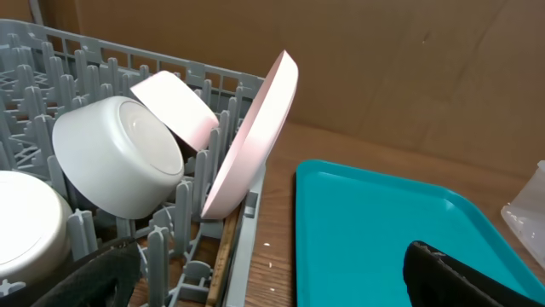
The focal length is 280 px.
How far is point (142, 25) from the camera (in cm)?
54.1
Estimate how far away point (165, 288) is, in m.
0.205
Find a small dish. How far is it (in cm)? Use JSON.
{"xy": [258, 132], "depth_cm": 21.3}
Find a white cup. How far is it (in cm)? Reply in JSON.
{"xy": [116, 148], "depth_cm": 21.0}
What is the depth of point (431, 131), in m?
0.604
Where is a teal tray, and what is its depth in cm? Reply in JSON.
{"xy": [366, 211], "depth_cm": 39.5}
